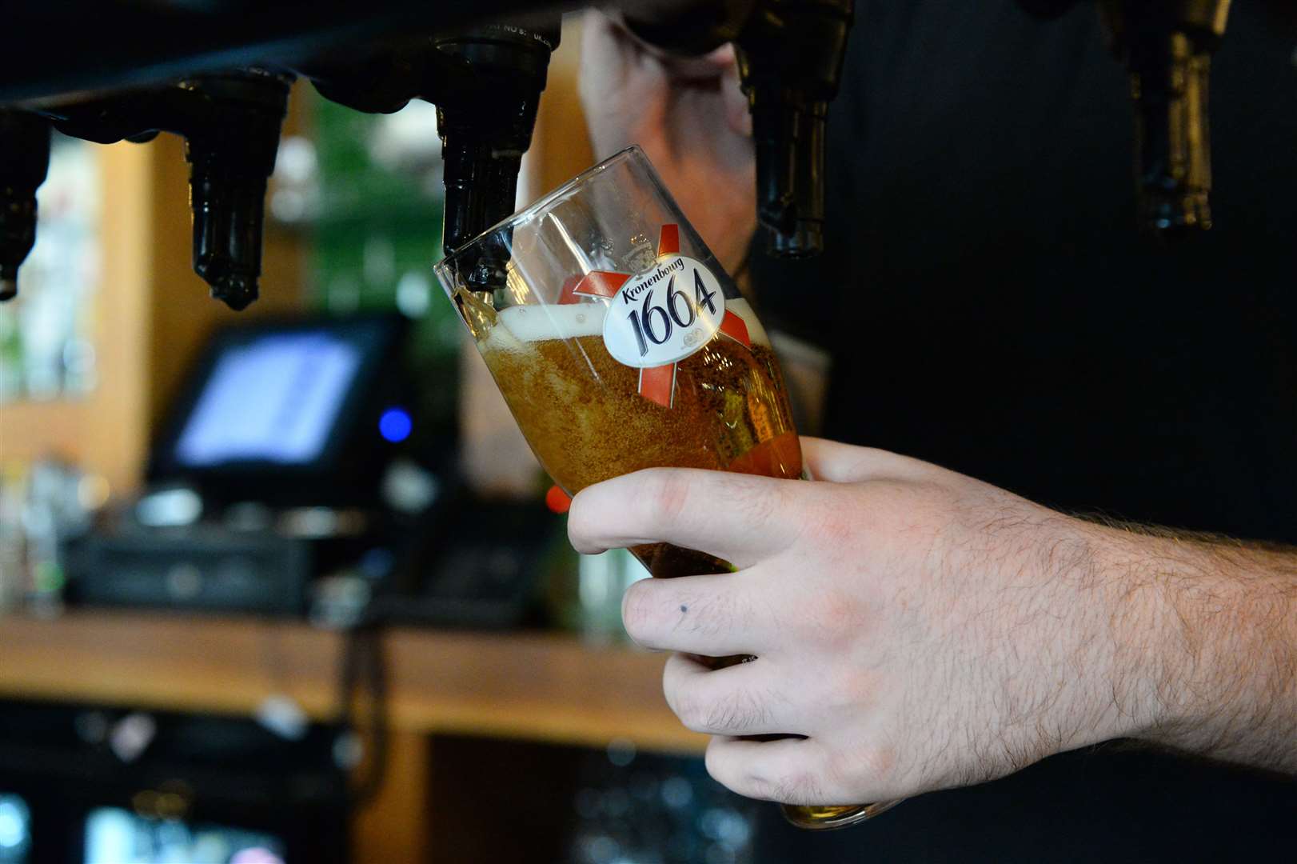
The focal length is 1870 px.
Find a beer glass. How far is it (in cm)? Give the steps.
Location: (628, 354)
Edges: (540, 204), (887, 806)
Apparent size = sqrt((887 - 540)**2 + (806 - 204)**2) = 695 px
True size ~ 24.1 cm
Depth = focal length * true size / apparent size = 1870 * 24.1 / 695 = 64.8 cm
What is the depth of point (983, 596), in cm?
62.5
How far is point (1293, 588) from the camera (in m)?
0.707
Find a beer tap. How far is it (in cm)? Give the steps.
Location: (466, 110)
Edges: (414, 41), (502, 266)
Apparent size = sqrt((502 - 414)**2 + (266 - 41)**2) = 242 px
True size ~ 7.3 cm
Depth = focal length * true size / apparent size = 1870 * 7.3 / 242 = 56.4 cm
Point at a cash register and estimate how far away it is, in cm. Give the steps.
Location: (266, 476)
Edges: (81, 603), (404, 331)
Apparent size = sqrt((404 - 81)**2 + (603 - 331)**2) = 422 px
True size ~ 44.5 cm
Depth = focal length * true size / apparent size = 1870 * 44.5 / 422 = 197.2 cm
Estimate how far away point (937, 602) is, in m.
0.621
